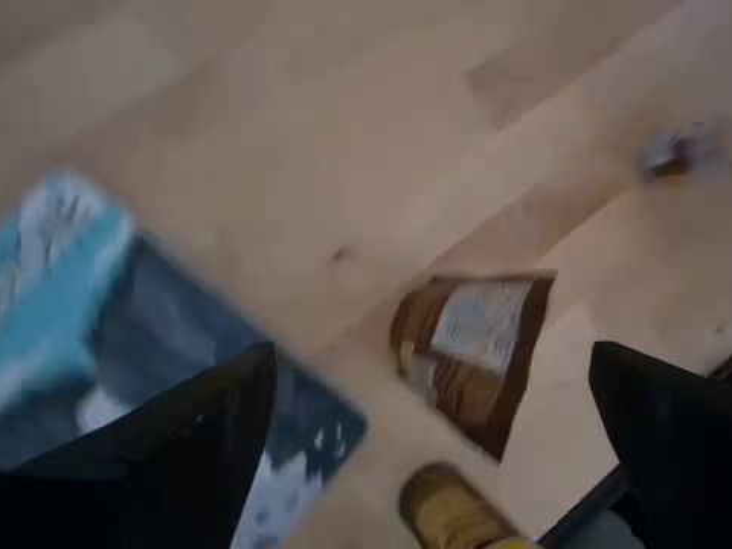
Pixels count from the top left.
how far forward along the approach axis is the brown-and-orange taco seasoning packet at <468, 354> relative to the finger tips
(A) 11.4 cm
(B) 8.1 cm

A

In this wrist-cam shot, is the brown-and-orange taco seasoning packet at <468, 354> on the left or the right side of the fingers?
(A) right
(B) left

A

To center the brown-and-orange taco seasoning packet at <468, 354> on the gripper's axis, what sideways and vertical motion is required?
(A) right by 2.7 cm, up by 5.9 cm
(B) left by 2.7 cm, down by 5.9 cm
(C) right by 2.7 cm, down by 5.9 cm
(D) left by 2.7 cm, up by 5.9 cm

C

